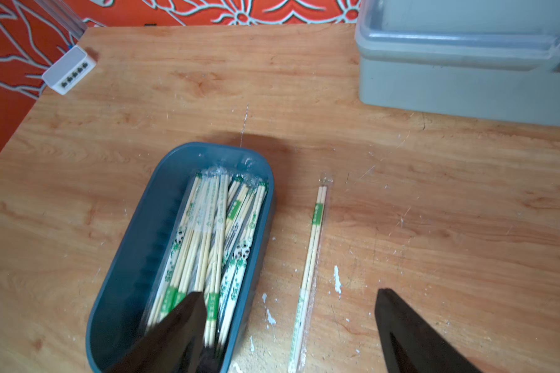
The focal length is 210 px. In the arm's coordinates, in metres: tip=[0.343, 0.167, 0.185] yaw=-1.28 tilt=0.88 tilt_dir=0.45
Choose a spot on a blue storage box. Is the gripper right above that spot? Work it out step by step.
Blue storage box: pixel (125, 292)
Going straight down, the gripper lands at: (317, 287)
Error right in the picture ≈ -0.226 m
Error up in the picture ≈ -0.009 m
Picture right, in the arm's axes = (cos(yaw), sin(yaw)) = (cos(-1.28), sin(-1.28)) = (0.287, -0.958)
Picture up, in the arm's axes = (-sin(yaw), cos(yaw)) = (0.958, 0.287)
Move = error right × picture right + error up × picture up = -0.226 × (0.287, -0.958) + (-0.009) × (0.958, 0.287) = (-0.073, 0.214) m
Target = tip + move = (0.343, 0.167) + (-0.073, 0.214) = (0.270, 0.381) m
Distance to move = √((-0.073)² + 0.214²) = 0.226 m
Lined up (within 0.02 m)? 0.226 ≥ 0.02, so no
